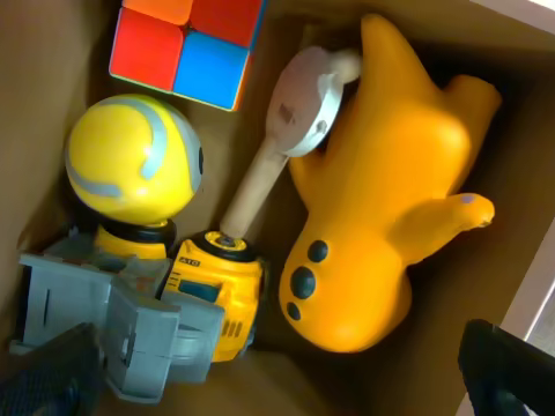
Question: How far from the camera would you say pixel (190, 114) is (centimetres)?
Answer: 19.8 cm.

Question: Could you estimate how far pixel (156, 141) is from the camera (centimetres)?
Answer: 15.7 cm.

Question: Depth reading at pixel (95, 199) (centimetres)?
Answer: 15.8 cm.

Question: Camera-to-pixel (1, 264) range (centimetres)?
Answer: 13.7 cm.

